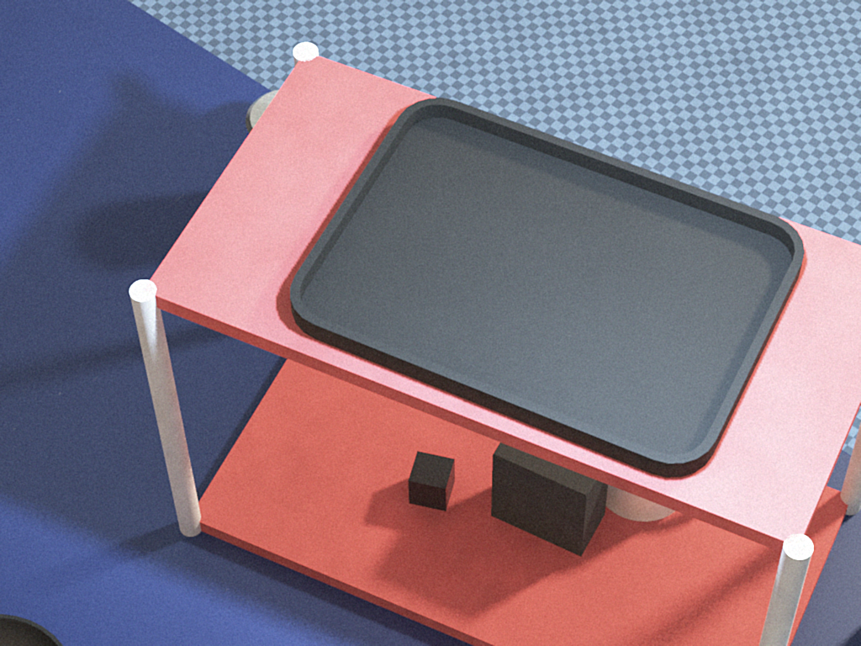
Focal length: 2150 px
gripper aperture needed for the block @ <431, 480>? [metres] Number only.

0.03

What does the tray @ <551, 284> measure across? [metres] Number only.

0.29

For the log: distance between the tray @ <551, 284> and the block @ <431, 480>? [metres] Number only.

0.27

